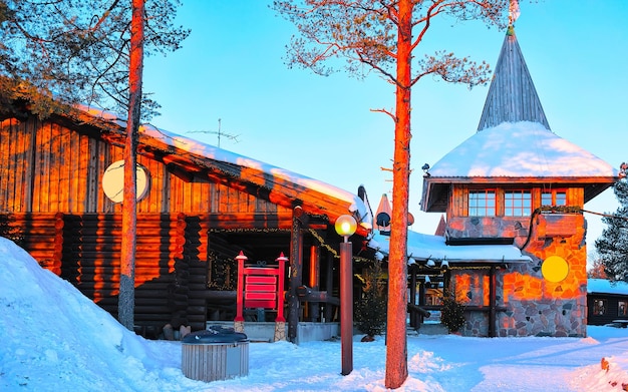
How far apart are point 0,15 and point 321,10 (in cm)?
724

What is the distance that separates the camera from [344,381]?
1093cm

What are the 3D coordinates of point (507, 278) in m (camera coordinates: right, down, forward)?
(6.71, 2.86, 25.81)

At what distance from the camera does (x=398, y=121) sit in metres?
11.1

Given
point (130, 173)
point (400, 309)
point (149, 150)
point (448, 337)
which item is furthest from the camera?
point (448, 337)

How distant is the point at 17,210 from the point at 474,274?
49.7 feet

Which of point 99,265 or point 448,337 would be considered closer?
point 99,265

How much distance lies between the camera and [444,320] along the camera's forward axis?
82.9 ft

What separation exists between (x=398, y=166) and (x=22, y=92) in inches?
362

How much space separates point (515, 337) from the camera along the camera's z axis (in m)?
25.2

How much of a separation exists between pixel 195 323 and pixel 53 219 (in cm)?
449

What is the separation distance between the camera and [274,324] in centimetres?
1697

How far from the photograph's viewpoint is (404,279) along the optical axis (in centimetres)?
1077

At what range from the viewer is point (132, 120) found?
15.0 metres

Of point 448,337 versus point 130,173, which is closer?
point 130,173

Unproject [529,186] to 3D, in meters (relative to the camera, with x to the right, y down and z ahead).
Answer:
(7.50, -0.31, 25.92)

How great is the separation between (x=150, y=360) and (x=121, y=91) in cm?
639

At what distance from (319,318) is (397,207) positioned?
16223 mm

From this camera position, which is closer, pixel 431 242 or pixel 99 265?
pixel 99 265

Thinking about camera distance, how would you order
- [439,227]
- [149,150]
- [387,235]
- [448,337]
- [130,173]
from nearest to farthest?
1. [130,173]
2. [149,150]
3. [448,337]
4. [387,235]
5. [439,227]

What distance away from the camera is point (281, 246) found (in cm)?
2430

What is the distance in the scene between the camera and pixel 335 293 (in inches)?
1168

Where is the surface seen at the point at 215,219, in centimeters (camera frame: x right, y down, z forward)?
(-239, 56, 1795)
